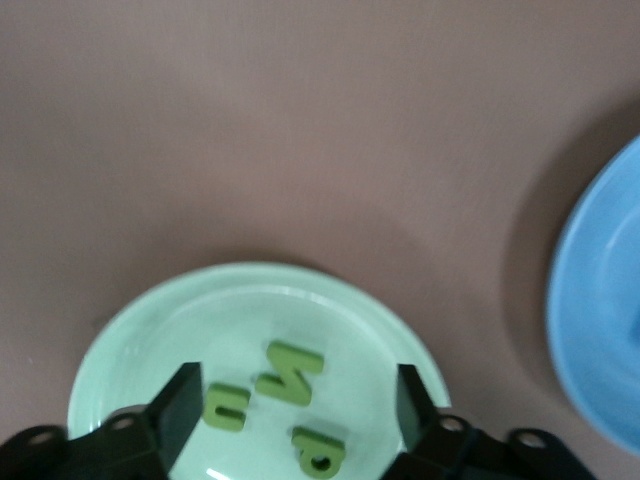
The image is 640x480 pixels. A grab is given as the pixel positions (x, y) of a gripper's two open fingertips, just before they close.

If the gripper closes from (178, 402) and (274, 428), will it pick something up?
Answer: Yes

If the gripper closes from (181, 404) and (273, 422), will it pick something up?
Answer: Yes

